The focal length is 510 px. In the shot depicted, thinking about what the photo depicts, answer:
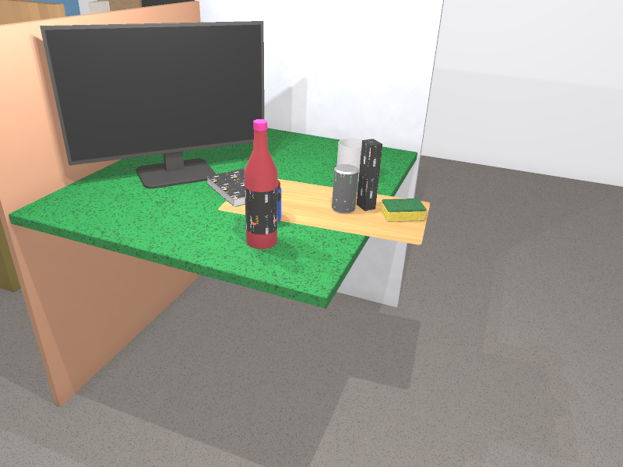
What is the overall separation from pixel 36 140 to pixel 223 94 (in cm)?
53.3

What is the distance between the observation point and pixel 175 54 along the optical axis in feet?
4.686

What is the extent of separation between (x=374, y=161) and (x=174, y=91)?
616 mm

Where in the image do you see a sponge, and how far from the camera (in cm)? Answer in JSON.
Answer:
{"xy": [403, 209], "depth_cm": 135.3}

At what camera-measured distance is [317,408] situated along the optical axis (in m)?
1.695

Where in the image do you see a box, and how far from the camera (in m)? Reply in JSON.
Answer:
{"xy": [369, 173], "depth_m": 1.362}

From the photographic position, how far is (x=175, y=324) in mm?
2038

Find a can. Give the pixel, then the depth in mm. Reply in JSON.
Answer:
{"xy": [345, 188], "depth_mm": 1358}

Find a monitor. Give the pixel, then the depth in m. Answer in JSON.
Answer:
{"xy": [156, 92], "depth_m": 1.450}

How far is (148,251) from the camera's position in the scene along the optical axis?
3.916 feet

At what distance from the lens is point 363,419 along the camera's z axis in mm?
1663

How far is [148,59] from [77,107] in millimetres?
230

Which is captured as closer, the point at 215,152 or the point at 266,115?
the point at 215,152

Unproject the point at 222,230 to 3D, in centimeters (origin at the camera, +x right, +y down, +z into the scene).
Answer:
(-22.6, -0.7, 128.9)

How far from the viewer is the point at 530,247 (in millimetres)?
2693

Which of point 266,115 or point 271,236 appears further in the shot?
point 266,115

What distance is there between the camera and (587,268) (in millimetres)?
2530

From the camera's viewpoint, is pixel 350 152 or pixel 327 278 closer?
pixel 327 278

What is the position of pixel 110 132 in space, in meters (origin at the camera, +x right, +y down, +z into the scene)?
(-0.571, -0.286, 1.444)

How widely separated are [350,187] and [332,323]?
0.876 m

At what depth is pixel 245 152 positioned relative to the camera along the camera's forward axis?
5.861 ft
